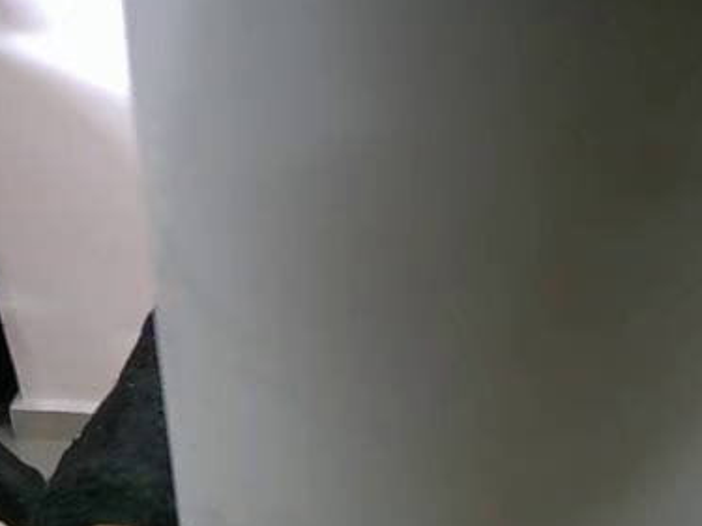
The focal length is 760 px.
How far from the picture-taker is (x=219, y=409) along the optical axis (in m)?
0.06

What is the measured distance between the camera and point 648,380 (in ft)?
0.17

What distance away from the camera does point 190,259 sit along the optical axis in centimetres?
5.5

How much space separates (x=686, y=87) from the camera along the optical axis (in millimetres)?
42

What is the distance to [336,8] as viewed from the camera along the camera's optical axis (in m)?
0.04

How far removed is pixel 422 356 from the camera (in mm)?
52

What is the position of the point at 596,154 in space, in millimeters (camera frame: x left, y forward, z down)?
(-14, 44, -6)

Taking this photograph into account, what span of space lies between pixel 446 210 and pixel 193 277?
0.064 ft

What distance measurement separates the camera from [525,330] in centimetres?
5.1

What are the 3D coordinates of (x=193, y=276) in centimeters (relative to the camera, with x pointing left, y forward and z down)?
(1.1, 5.5, 0.1)

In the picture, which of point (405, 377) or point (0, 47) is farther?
point (0, 47)

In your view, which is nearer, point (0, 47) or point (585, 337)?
point (585, 337)

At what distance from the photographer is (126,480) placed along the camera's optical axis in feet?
0.23

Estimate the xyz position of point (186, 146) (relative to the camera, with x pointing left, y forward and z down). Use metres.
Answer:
(0.011, 0.050, -0.008)

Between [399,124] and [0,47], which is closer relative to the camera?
[399,124]

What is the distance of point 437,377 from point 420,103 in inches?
0.75

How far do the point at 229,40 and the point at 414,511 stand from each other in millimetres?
37

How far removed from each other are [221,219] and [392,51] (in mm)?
17

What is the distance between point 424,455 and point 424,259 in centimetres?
1.5

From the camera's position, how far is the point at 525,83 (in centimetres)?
4.3
